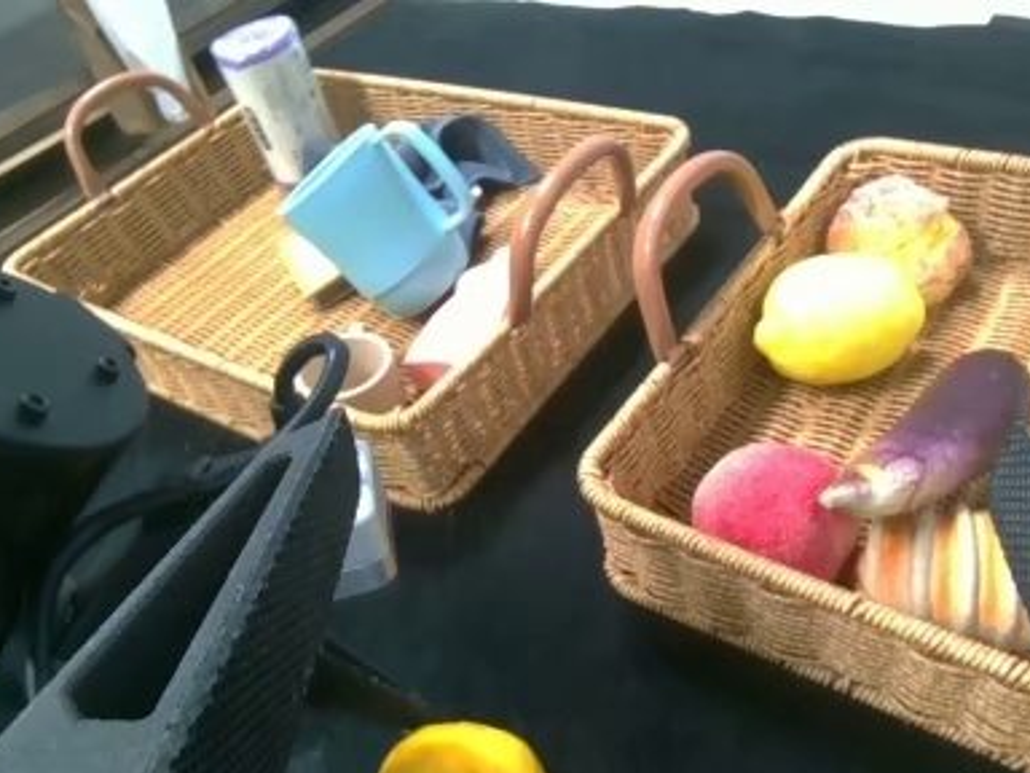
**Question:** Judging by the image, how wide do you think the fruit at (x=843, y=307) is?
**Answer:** 0.08 meters.

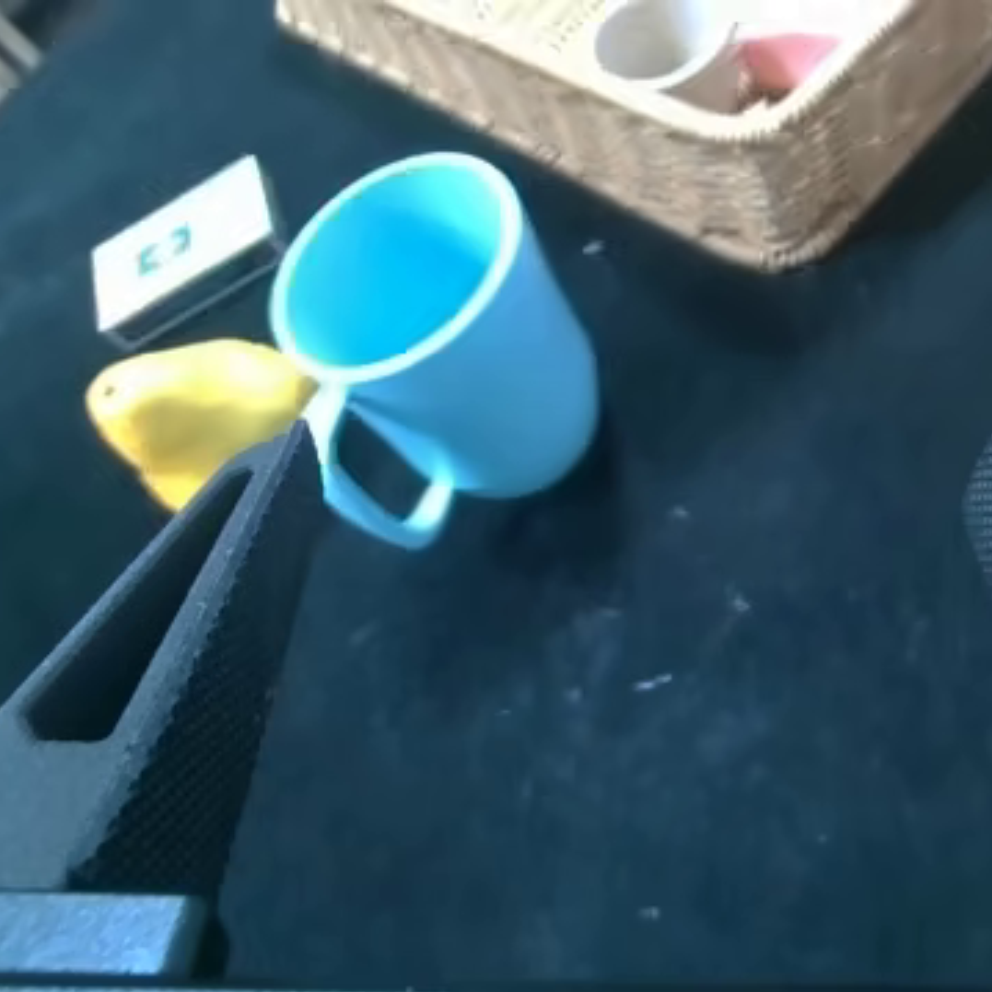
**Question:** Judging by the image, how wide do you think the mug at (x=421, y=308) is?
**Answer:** 0.08 meters.

